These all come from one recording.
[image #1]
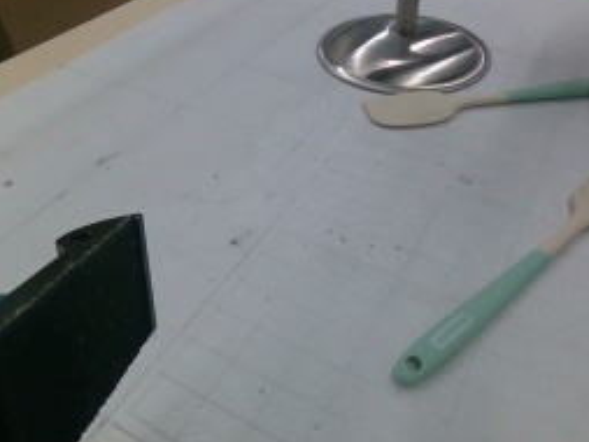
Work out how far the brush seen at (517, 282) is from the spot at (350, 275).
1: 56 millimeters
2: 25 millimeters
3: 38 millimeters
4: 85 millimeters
4
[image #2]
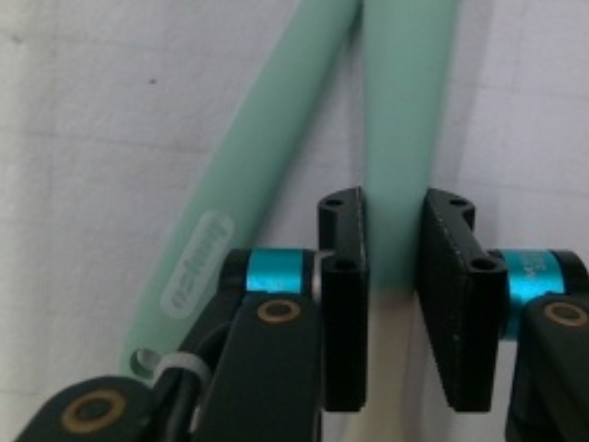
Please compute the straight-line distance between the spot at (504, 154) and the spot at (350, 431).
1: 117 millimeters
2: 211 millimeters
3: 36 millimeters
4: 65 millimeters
4
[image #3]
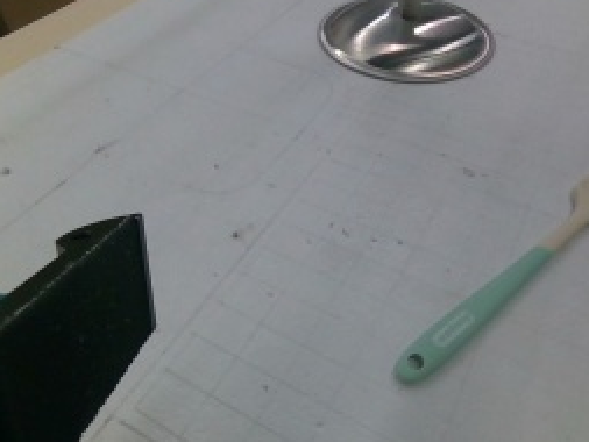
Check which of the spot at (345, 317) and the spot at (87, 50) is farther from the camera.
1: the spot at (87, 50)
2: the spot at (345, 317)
1
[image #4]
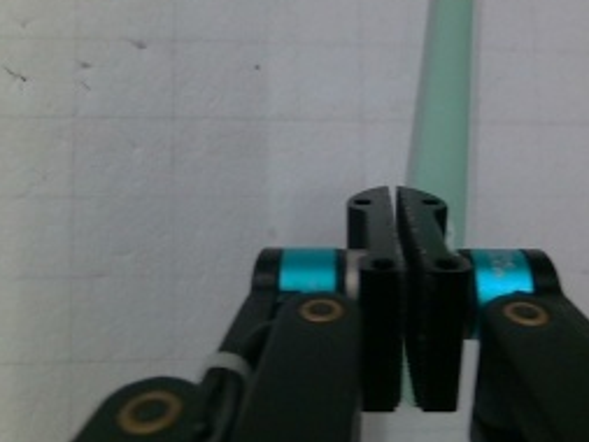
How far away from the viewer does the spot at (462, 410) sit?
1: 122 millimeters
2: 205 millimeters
1
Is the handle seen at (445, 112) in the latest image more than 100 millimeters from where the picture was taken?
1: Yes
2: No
1
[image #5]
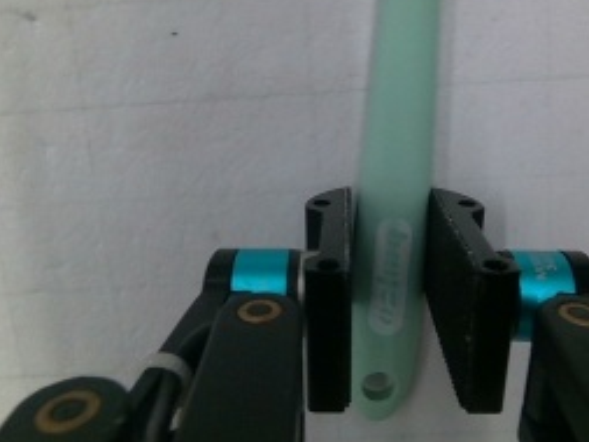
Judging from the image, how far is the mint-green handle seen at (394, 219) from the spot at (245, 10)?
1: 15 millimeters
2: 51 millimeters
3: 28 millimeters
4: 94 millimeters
2
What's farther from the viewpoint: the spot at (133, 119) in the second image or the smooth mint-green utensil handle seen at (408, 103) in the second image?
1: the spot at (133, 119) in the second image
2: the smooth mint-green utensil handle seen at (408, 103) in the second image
1
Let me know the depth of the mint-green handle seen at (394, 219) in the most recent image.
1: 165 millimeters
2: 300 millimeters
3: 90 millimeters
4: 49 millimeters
3
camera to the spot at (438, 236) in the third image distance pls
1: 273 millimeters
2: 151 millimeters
1
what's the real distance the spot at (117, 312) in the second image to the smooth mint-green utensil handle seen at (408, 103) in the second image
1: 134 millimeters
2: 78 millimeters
2
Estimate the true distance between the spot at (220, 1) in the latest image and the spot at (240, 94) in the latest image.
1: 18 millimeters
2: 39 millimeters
1
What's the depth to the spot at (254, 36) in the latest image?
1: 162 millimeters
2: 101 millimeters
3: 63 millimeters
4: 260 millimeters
2
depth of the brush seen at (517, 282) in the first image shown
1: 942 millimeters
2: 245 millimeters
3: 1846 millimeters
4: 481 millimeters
2
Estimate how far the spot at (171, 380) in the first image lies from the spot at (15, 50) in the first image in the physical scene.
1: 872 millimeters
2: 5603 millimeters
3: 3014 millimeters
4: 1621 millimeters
4
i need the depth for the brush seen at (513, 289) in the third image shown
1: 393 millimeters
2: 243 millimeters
2
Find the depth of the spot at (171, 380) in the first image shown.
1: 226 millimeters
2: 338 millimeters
1
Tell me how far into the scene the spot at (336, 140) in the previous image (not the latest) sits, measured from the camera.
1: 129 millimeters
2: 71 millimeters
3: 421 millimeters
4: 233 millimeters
1
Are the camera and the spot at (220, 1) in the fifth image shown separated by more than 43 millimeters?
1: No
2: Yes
2
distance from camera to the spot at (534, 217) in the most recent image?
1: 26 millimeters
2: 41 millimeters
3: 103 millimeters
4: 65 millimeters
3
